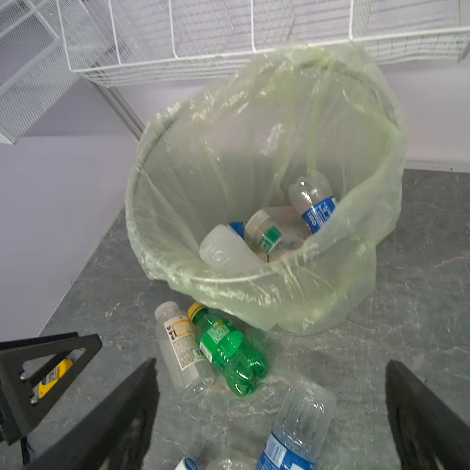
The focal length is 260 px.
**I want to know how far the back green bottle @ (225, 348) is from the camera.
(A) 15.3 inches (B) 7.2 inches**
A

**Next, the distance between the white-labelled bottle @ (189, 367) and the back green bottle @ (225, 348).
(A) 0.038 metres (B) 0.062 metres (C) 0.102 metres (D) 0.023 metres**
B

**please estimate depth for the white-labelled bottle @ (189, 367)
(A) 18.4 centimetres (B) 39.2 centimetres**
B

